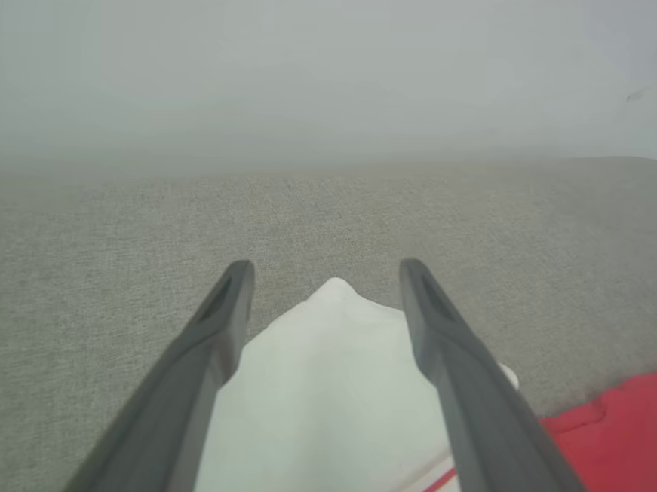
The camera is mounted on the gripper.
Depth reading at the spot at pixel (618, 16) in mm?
471 mm.
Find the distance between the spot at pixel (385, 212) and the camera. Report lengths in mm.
296 mm.
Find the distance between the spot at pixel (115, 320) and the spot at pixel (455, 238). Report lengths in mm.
233 mm.
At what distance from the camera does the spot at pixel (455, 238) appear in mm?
287 mm.
